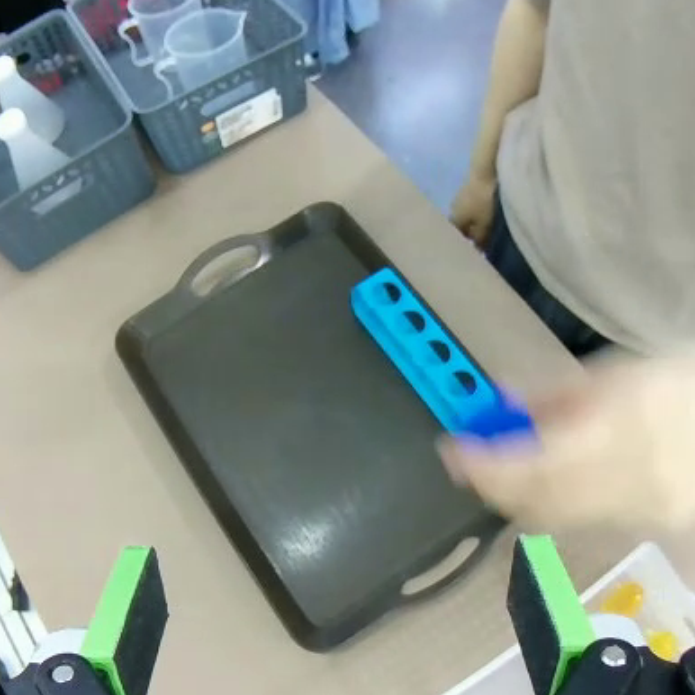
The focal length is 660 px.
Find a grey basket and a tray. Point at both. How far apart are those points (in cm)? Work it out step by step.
Grey basket: at (195, 125), depth: about 70.7 cm
Tray: at (303, 440), depth: about 62.8 cm
Offset in the image plane: about 37.1 cm
Depth offset = 70.7 - 62.8 = 7.9 cm
Straight-line distance = sqrt(offset in the image plane^2 + depth offset^2) = sqrt(37.1^2 + 7.9^2) = 37.9 cm
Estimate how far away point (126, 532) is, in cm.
61.2
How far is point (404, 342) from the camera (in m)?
0.597
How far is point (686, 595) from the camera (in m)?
0.472
